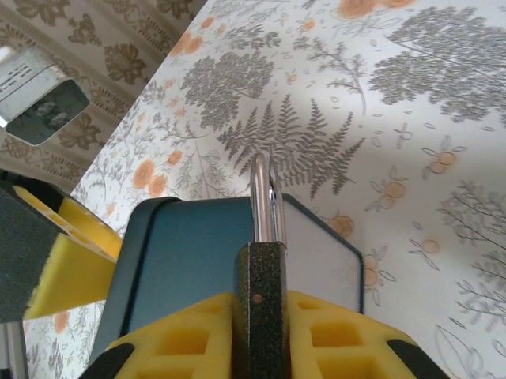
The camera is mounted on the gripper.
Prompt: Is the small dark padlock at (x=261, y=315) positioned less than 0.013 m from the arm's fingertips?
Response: no

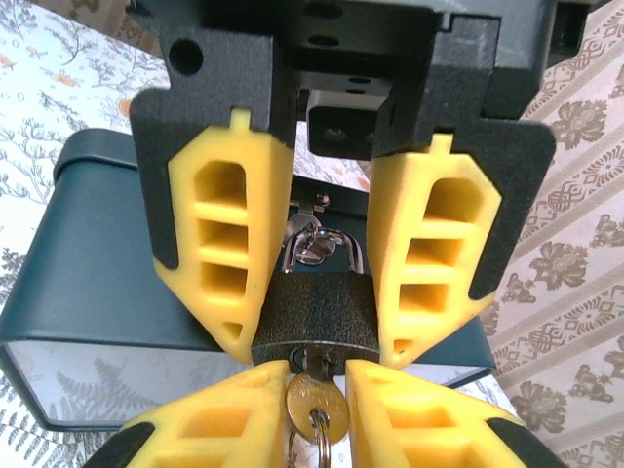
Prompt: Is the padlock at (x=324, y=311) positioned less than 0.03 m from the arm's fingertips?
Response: yes

